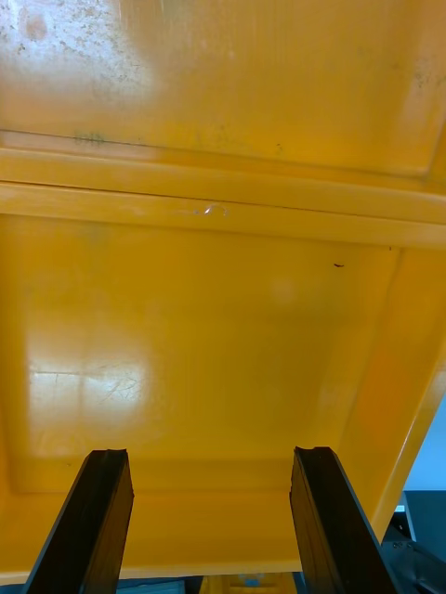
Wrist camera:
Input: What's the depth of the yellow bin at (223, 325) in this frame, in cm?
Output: About 28.3 centimeters.
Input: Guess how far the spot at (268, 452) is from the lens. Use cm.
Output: About 34.2 centimeters.
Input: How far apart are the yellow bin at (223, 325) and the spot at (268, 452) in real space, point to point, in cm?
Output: About 14.6 centimeters.
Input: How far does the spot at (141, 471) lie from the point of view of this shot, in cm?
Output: About 33.6 centimeters.
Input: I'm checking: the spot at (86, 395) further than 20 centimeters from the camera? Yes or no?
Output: Yes.
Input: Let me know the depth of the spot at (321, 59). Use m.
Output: About 0.218 meters.
